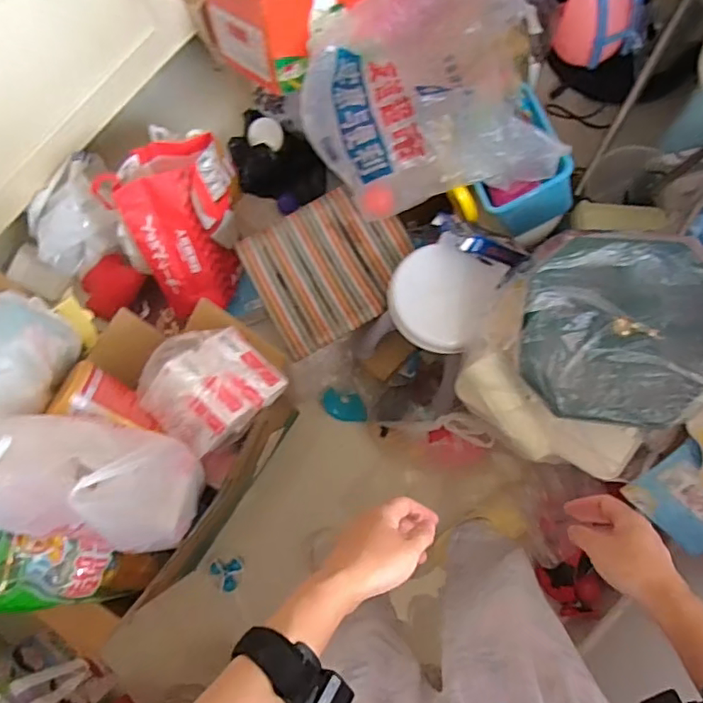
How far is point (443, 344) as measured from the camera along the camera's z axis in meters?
0.933

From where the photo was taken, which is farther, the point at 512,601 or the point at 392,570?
the point at 512,601

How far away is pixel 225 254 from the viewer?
45.55 inches

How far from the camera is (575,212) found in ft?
3.679

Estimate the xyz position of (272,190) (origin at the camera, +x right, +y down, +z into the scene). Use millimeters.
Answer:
(-189, -382, 1330)

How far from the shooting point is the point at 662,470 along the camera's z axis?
84.6 centimetres

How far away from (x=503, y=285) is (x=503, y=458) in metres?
0.382

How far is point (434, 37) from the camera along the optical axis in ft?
3.371

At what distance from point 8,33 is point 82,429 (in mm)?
791

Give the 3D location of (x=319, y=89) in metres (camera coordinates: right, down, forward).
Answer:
(-0.056, -0.448, 0.960)

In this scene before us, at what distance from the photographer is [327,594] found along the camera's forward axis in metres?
0.395

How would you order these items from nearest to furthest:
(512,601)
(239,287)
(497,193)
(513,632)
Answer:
(513,632) → (512,601) → (497,193) → (239,287)

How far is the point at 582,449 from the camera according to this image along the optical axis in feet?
2.814

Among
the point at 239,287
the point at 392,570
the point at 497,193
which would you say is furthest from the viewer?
the point at 239,287

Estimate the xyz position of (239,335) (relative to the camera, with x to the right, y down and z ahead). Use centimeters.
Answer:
(-17.7, -2.5, 87.8)

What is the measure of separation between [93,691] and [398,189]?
3.643ft

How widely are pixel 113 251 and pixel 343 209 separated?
0.593 metres

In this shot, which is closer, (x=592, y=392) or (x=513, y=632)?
(x=513, y=632)

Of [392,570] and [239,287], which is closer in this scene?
[392,570]

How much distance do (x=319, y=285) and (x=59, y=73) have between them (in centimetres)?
69.4

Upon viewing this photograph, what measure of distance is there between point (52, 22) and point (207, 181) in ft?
1.338

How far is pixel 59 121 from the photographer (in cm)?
119.0

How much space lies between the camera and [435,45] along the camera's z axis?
3.378 ft
